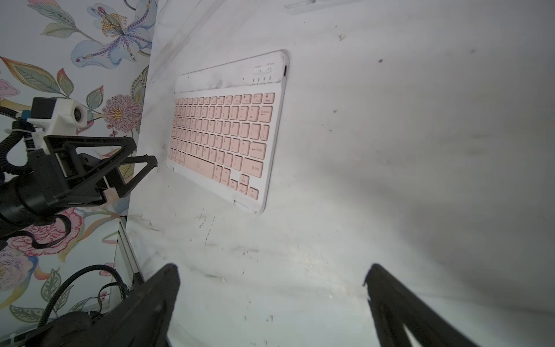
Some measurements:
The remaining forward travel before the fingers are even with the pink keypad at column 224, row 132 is 16.9 cm.
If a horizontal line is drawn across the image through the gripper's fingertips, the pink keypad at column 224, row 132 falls above it.
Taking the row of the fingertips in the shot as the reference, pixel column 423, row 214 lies above it.
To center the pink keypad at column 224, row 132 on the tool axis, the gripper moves 6.0 cm to the left and 1.6 cm up.
